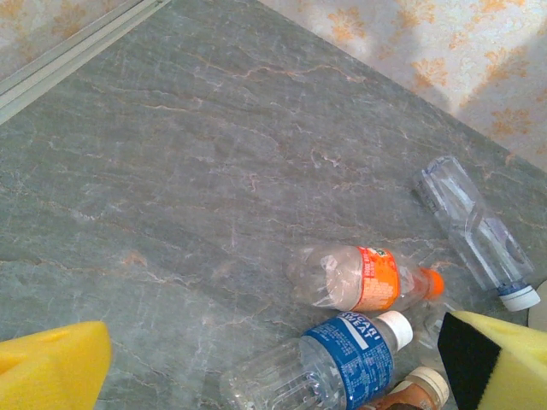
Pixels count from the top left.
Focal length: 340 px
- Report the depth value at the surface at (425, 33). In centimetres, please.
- 45.8 centimetres
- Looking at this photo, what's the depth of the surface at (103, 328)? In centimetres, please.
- 9.4 centimetres
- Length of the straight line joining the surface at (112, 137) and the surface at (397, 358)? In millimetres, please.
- 345 millimetres
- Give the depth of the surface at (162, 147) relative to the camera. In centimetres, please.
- 34.4 centimetres
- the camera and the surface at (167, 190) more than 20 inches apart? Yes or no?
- No
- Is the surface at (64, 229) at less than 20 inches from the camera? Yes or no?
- Yes
